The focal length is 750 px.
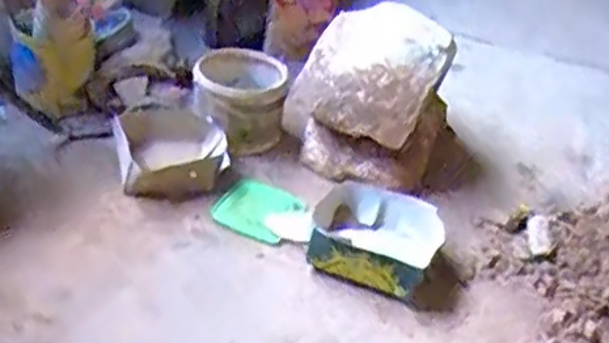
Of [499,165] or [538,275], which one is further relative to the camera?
[499,165]

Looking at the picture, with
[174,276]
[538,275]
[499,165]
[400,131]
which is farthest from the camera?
[499,165]

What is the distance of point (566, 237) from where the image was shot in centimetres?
128.8

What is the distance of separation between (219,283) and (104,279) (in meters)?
0.169

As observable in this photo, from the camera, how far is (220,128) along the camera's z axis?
55.70 inches

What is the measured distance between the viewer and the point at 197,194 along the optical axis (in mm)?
1294

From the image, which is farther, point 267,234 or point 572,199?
point 572,199

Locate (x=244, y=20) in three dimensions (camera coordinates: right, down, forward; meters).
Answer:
(-0.146, -0.366, 1.831)

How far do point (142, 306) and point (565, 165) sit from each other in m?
0.966

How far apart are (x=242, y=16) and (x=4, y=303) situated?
990 mm

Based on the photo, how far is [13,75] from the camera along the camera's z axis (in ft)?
4.315

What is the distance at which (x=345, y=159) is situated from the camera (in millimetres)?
1346

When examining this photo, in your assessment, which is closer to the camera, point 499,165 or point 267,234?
point 267,234

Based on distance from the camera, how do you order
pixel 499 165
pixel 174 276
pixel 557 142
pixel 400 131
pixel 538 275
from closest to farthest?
1. pixel 174 276
2. pixel 538 275
3. pixel 400 131
4. pixel 499 165
5. pixel 557 142

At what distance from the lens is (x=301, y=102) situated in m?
1.377

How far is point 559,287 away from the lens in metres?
1.207

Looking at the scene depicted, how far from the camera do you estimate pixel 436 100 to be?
5.008 feet

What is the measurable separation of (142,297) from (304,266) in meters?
0.263

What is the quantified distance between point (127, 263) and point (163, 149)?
0.304 meters

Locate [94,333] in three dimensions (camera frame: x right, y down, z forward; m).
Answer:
(-0.279, 0.215, 1.007)

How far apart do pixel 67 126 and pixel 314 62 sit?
502 millimetres

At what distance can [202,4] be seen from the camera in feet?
5.596

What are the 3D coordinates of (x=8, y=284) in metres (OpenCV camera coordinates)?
(-0.412, 0.158, 1.057)
